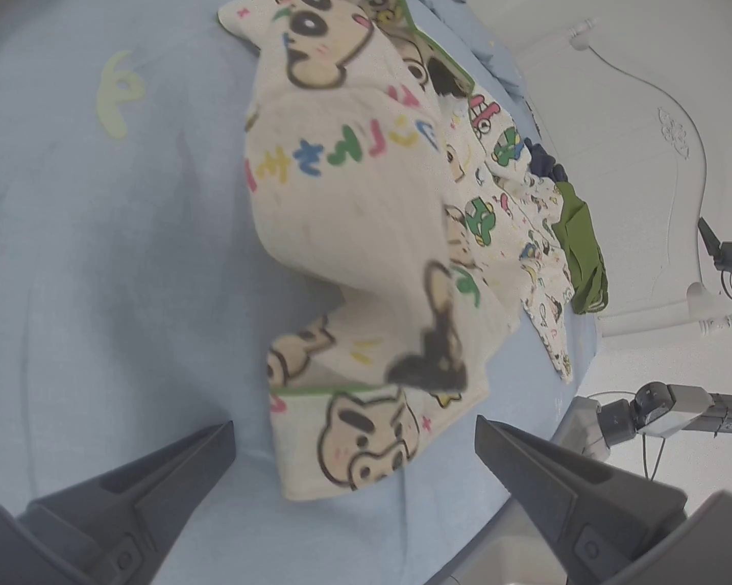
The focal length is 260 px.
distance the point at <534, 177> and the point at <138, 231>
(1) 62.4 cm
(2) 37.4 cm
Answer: 1
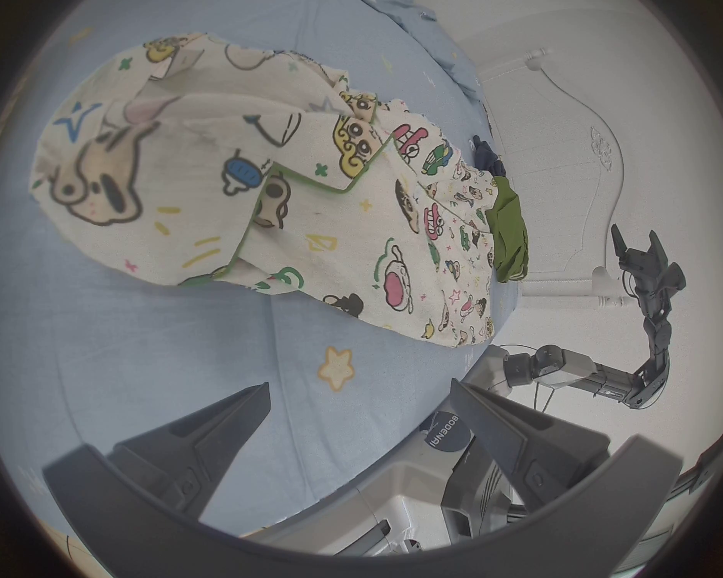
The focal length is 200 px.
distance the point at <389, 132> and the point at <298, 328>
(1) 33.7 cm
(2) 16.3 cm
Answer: 2
